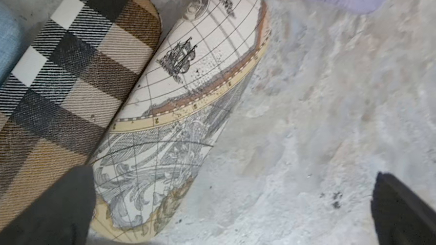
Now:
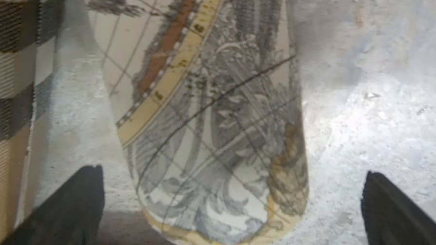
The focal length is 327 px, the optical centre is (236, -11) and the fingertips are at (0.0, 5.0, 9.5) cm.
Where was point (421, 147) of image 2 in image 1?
[307, 198]
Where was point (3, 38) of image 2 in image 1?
[122, 91]
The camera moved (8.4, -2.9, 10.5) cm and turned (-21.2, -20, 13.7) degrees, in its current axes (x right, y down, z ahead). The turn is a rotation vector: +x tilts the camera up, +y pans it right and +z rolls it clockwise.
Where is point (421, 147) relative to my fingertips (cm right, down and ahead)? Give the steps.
In image 1: (307, 198)
Lens distortion: small, but non-square pixels can throw off triangulation
Depth by eye ~ 12.5 cm
Right of the camera ~ 7.1 cm
Down from the camera ~ 5.6 cm
From the fingertips = (right, down, depth) - fingertips = (7.1, 5.6, 12.5) - (0.0, 5.0, 9.5) = (7.1, 0.6, 3.0) cm
If I closed now, would that point be between the fingertips? no
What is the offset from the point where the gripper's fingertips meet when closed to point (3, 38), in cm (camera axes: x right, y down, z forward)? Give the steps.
In image 1: (122, 91)
Lens distortion: small
Corrected for the turn = (122, 91) rotated by (21.2, 20, -13.7) degrees = (254, -26)
Parallax in x = 254 - 3 = 251 px
Pixels from centre = 254 - 236 = 18 px
Depth = (focal length * move right - pixels from centre * move ahead) / parallax = (327 * 8.4 - 18 * 10.5) / 251 = (2746.8 - 189) / 251 = 2557.8 / 251 = 10.2 cm
Right of the camera = (x - centre x) * depth / focal length = (3 - 236) * 10.2 / 327 = -7.3 cm
Down from the camera = (y - centre y) * depth / focal length = (38 - (-11)) * 10.2 / 327 = 1.5 cm
From the fingertips = (right, down, depth) - fingertips = (-7.3, 1.5, 10.2) - (0.0, 5.0, 9.5) = (-7.3, -3.5, 0.7) cm
If I closed now, would that point be between the fingertips? no
